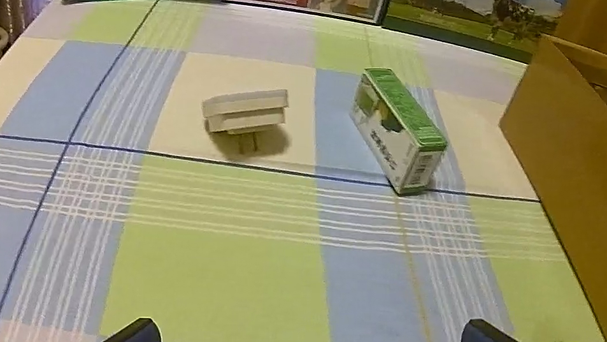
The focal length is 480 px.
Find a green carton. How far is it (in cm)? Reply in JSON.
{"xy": [398, 129], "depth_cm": 39.4}
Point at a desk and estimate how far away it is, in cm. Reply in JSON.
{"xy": [221, 284], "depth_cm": 31.0}
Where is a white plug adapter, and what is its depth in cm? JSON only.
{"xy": [246, 115], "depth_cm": 37.2}
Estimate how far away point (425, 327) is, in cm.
32.0
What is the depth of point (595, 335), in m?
0.340
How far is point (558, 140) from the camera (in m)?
0.415
